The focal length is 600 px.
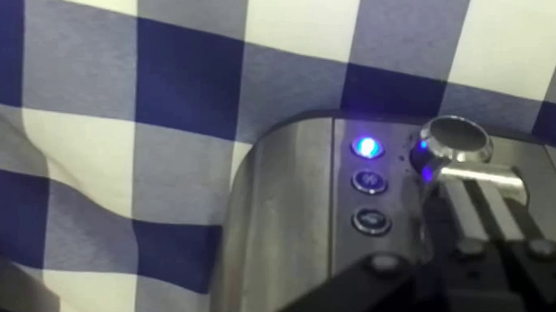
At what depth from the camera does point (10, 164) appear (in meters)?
0.273

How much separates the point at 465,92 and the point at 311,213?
9.6 cm

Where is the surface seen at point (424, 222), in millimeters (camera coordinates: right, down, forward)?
(39, 18, 154)

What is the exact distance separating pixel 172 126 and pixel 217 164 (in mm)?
25

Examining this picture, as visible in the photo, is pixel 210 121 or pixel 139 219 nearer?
pixel 210 121

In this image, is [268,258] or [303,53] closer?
[268,258]

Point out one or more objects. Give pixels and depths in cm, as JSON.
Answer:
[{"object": "lowest button", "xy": [372, 221], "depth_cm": 17.7}, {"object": "round knob", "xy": [455, 138], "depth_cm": 18.6}, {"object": "silver lever", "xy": [500, 175], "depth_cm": 17.0}]

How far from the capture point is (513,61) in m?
0.228

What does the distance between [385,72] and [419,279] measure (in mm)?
129

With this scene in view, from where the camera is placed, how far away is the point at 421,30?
22.6 cm

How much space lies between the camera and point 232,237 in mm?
199

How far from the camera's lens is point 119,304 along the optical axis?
0.299 m

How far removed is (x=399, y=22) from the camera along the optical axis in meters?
0.226

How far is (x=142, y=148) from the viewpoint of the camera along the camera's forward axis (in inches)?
10.18

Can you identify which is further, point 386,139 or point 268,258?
point 386,139

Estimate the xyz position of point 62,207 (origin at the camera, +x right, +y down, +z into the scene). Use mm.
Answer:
(-94, 23, 279)

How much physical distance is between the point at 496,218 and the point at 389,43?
0.108 m

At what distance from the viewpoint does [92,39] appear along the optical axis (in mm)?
239
